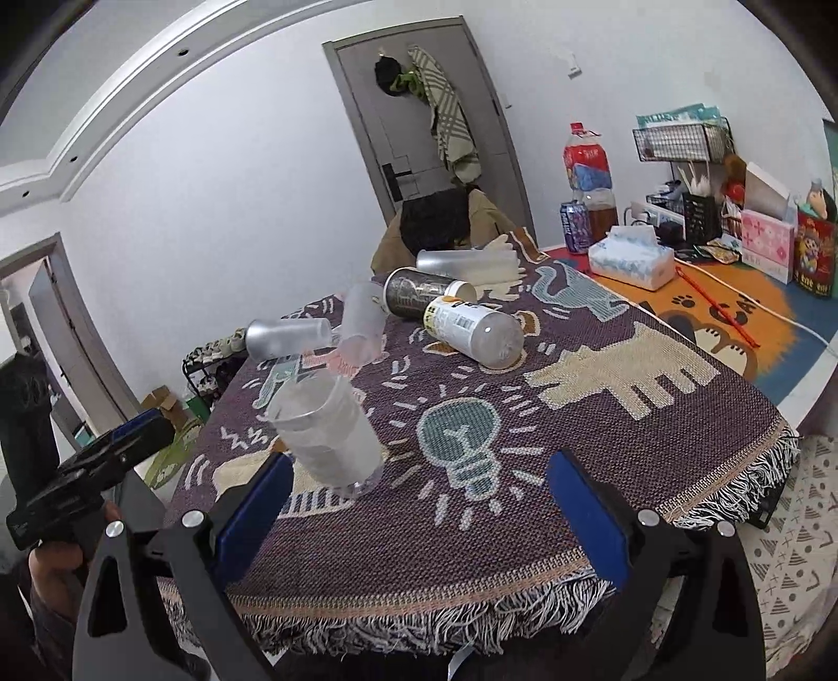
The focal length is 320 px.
Query: To set a cup down as far from the tissue pack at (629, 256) as possible, which side of the image should it go on, right or left?
Result: left
Query: Rotate this picture by 180°. Which side is the tissue pack on relative to the white bottle at (484, 334), left or right?
Result: left
